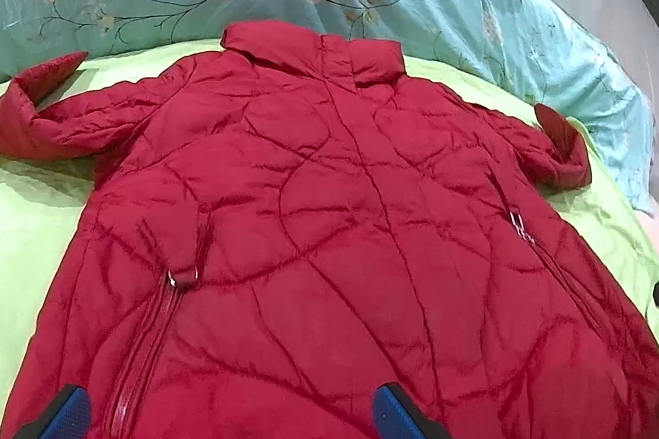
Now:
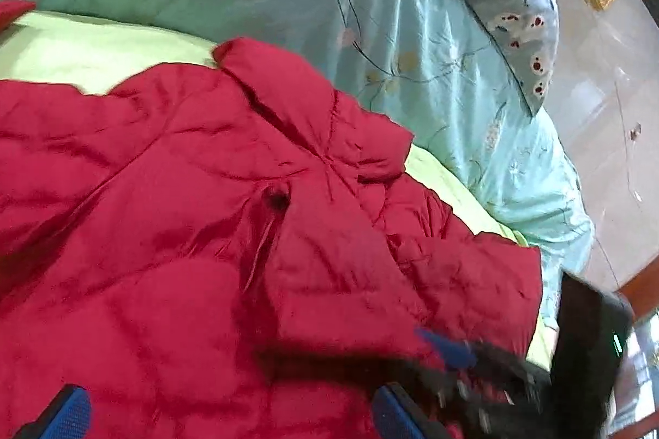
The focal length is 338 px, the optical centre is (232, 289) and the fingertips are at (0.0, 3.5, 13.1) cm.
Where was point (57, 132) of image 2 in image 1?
[120, 100]
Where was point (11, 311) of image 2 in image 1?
[104, 181]
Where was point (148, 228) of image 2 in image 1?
[183, 126]
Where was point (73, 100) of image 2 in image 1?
[127, 84]
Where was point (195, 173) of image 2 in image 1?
[210, 97]
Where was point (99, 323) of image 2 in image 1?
[157, 173]
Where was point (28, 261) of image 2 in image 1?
[114, 155]
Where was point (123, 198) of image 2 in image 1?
[165, 116]
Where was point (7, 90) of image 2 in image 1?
[85, 95]
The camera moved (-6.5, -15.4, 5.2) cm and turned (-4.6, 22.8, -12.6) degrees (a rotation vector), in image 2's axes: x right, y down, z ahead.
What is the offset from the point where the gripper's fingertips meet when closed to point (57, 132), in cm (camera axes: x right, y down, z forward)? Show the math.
In image 1: (120, 100)
Lens distortion: too large to triangulate
Depth by eye ≈ 16.8 cm
Right of the camera ≈ -10.6 cm
Down from the camera ≈ -9.5 cm
From the fingertips = (right, down, depth) - fingertips = (-10.6, -9.5, 16.8) - (0.0, 3.5, 13.1) = (-10.6, -13.0, 3.7) cm
Would closing now pinch that exact spot? no
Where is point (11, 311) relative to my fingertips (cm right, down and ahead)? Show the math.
In image 1: (104, 181)
Lens distortion: too large to triangulate
Depth by eye ≈ 14.8 cm
Right of the camera ≈ -11.5 cm
Down from the camera ≈ 1.1 cm
From the fingertips = (right, down, depth) - fingertips = (-11.5, 1.1, 14.8) - (0.0, 3.5, 13.1) = (-11.5, -2.4, 1.7) cm
Would closing now pinch that exact spot? no
